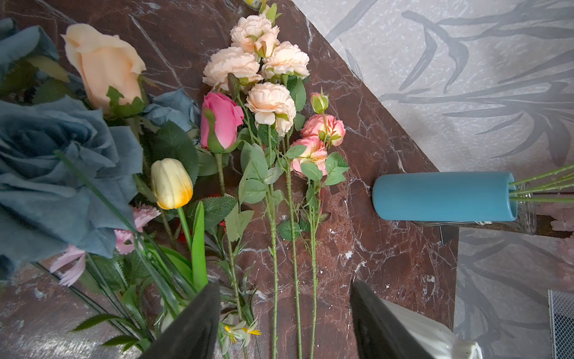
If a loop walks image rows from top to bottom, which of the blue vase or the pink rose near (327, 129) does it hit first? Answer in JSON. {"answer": "the pink rose"}
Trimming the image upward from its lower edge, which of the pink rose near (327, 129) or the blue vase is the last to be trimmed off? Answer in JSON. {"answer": "the pink rose"}
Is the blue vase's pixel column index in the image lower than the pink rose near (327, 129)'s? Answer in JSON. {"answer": "no"}
